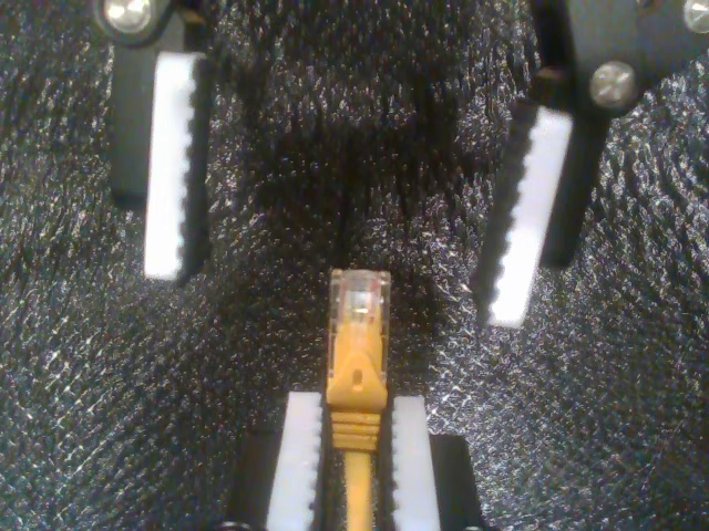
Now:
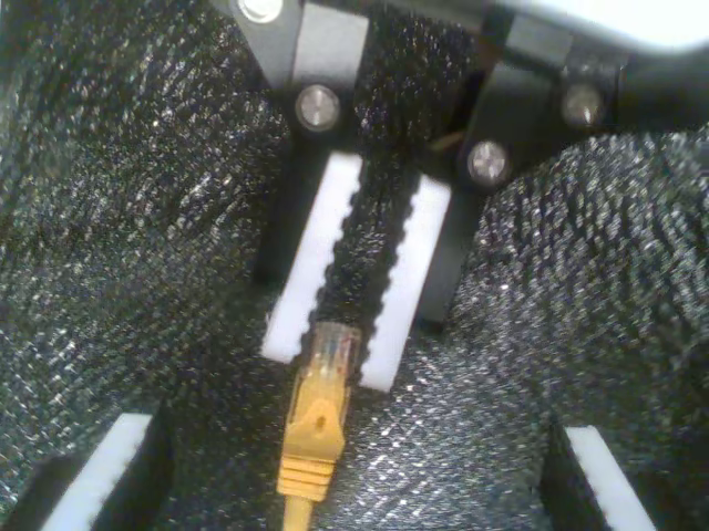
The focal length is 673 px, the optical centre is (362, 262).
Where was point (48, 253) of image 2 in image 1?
[32, 275]
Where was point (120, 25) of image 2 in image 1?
[78, 29]
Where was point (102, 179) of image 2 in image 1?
[78, 192]
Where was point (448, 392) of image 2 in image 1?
[460, 377]
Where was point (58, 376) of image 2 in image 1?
[57, 399]
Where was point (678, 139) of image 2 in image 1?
[682, 84]
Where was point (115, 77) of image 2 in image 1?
[80, 84]
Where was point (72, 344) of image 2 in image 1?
[67, 365]
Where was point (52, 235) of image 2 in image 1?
[34, 255]
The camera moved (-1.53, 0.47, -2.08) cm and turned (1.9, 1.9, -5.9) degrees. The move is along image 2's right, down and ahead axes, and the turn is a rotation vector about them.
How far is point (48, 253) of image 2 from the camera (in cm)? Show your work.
Match in image 1: (32, 275)
Lens distortion: small
With the camera's turn undone = (32, 275) rotated by (-1.9, -1.9, 5.9) degrees = (3, 262)
Shift in x = 3 - 48 = -45 px
Pixels from centre = 3 - 362 = -359 px
Depth = (focal length · move right - pixels from centre · move ahead) / shift = (673 · (-1.53) - (-359) · (-2.08)) / (-45) = (-1029.69 - 746.72) / (-45) = -1776.41 / (-45) = 39.5 cm
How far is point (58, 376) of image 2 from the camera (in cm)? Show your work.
Match in image 1: (57, 399)
Lens distortion: small
With the camera's turn undone = (57, 399) rotated by (-1.9, -1.9, 5.9) degrees = (14, 391)
Shift in x = 14 - 58 = -44 px
Pixels from centre = 14 - 362 = -348 px
Depth = (focal length · move right - pixels from centre · move ahead) / shift = (673 · (-1.53) - (-348) · (-2.08)) / (-44) = (-1029.69 - 723.84) / (-44) = -1753.53 / (-44) = 39.9 cm
